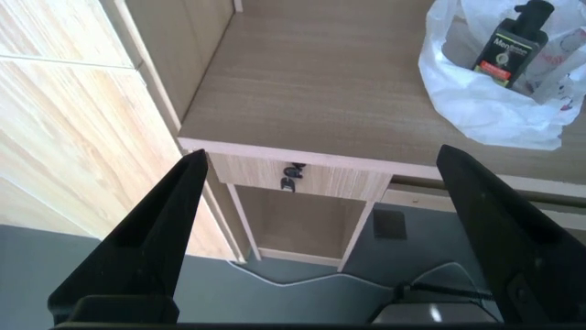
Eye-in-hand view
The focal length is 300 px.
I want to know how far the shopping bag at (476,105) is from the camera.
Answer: 398 millimetres or so.
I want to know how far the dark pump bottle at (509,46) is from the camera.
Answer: 413 millimetres or so.
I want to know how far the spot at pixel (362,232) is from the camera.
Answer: 1108 millimetres or so.
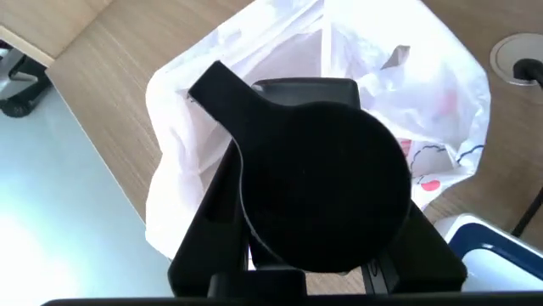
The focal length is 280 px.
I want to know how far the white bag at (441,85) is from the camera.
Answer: 233 millimetres or so.
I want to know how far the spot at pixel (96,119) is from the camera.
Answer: 420 millimetres or so.
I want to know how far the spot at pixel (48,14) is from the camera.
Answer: 468 millimetres or so.
